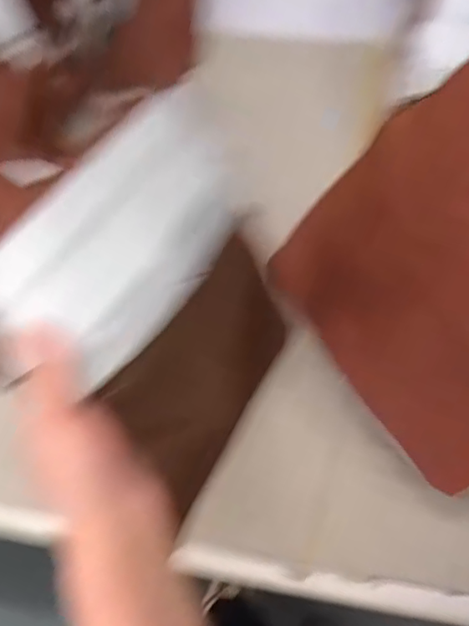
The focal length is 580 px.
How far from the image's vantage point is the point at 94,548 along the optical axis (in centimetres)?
26.8

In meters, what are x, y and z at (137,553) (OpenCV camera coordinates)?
(-0.049, 0.124, 0.276)

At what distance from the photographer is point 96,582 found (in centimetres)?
25.9

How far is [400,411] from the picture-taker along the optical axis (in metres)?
0.455

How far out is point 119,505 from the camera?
11.15 inches

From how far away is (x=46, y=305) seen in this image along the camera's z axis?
31.3 centimetres

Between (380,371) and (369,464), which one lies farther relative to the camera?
(369,464)

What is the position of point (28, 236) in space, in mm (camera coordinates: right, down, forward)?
(-109, -37, 312)

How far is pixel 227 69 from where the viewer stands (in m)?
0.675

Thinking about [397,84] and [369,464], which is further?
[397,84]

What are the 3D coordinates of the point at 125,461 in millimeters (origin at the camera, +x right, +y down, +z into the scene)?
(-58, 80, 296)

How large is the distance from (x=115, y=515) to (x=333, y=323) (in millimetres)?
263

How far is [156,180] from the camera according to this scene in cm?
37.4

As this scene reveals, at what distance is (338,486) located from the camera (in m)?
0.507

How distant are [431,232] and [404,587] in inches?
11.40

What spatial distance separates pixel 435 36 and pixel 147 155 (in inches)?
15.30

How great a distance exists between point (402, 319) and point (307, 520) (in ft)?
0.619

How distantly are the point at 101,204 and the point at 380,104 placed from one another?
1.285 feet

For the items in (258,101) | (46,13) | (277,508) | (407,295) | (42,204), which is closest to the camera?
(42,204)

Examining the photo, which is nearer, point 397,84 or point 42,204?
point 42,204

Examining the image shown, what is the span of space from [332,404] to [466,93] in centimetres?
24.6

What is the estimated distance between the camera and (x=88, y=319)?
1.064 ft

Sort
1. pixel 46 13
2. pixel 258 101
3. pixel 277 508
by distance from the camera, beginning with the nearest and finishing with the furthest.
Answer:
1. pixel 277 508
2. pixel 46 13
3. pixel 258 101
